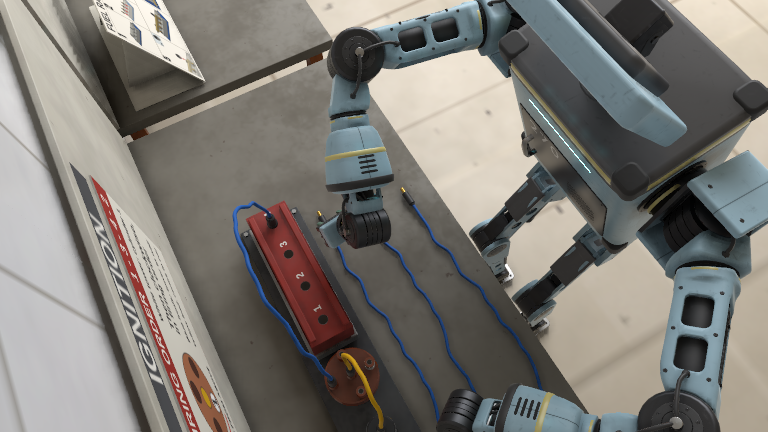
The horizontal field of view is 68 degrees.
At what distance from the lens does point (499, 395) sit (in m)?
1.171

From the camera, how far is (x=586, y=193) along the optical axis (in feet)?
3.522

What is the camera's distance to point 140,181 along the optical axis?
4.438ft

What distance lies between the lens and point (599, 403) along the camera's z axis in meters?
1.930

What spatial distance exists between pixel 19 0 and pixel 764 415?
2357mm

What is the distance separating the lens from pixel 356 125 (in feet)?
3.347

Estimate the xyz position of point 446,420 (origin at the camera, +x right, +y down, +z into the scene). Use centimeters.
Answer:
(9.6, 31.3, 87.9)

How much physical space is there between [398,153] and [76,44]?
85.6 cm

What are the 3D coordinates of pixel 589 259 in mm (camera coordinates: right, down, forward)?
(509, 108, 1421)

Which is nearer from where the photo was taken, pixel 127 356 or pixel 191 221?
pixel 127 356

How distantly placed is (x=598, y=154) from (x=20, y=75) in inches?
34.78

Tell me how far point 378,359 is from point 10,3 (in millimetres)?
914

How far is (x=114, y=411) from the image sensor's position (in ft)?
1.903

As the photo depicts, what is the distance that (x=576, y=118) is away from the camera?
890 millimetres

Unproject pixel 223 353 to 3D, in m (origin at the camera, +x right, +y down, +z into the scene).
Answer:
(-0.339, 0.290, 1.210)

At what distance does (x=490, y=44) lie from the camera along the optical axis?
1.073 m

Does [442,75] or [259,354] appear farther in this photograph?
[442,75]

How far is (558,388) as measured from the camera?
3.860 ft

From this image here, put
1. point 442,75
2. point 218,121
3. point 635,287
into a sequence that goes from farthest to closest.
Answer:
point 442,75 → point 635,287 → point 218,121

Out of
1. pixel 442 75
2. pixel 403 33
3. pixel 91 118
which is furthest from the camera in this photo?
pixel 442 75

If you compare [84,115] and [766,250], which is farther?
[766,250]

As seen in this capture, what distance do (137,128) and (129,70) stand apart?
0.148 meters

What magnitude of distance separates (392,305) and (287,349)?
0.243 m
